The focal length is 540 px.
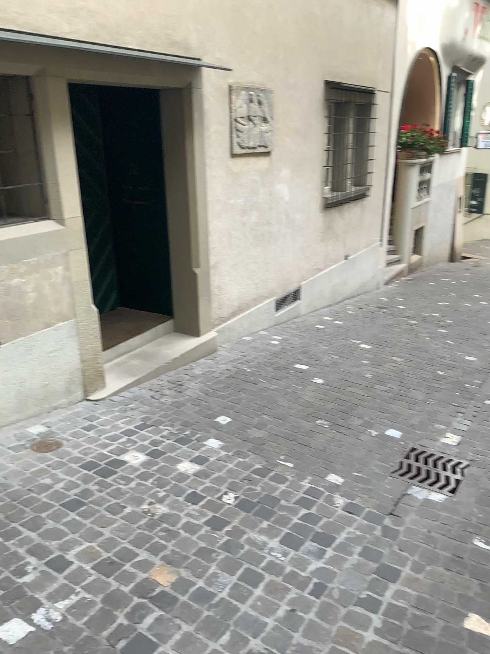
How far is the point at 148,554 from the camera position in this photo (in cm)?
229

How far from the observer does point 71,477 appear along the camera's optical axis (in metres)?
2.83

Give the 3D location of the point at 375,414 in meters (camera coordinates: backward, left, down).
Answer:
(-4.00, -0.97, 0.69)

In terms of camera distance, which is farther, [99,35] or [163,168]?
[163,168]

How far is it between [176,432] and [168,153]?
250 centimetres

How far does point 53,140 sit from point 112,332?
192 cm

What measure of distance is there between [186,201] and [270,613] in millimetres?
3443

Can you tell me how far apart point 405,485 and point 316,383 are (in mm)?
1550

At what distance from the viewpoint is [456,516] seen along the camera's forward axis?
2.77 m

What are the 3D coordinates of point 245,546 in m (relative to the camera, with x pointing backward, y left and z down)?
(-2.39, 0.00, 1.00)

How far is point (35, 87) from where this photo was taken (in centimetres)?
335

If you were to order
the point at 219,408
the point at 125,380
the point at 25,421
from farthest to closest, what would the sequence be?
the point at 125,380, the point at 219,408, the point at 25,421

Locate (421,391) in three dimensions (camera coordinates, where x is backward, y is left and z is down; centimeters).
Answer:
(-452, -148, 59)

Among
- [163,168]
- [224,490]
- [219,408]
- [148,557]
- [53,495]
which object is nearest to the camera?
[148,557]

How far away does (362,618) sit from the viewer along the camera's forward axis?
204cm

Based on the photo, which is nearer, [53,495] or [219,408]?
[53,495]

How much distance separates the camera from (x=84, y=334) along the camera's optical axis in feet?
12.4

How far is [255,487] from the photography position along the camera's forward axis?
2883mm

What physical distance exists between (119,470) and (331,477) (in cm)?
118

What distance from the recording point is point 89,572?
85.0 inches

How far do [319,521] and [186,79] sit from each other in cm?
341

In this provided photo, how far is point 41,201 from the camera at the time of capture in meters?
3.63

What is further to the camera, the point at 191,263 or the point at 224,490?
the point at 191,263
